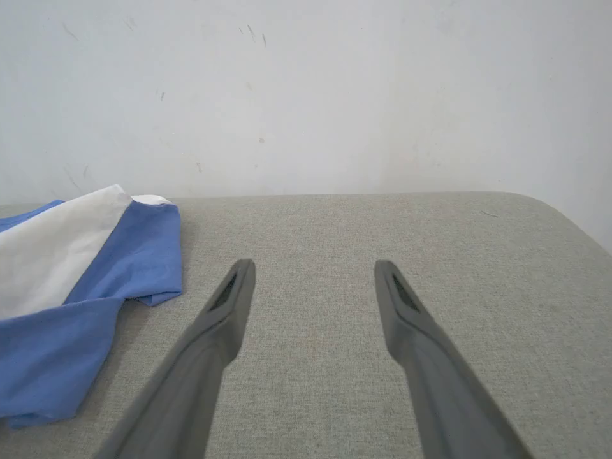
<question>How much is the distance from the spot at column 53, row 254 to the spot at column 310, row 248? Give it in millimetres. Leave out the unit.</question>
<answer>225</answer>
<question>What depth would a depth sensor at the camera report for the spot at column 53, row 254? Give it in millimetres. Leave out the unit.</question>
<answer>247</answer>
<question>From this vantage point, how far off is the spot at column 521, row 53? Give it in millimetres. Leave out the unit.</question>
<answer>470</answer>
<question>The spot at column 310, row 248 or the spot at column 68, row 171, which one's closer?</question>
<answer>spot at column 310, row 248</answer>
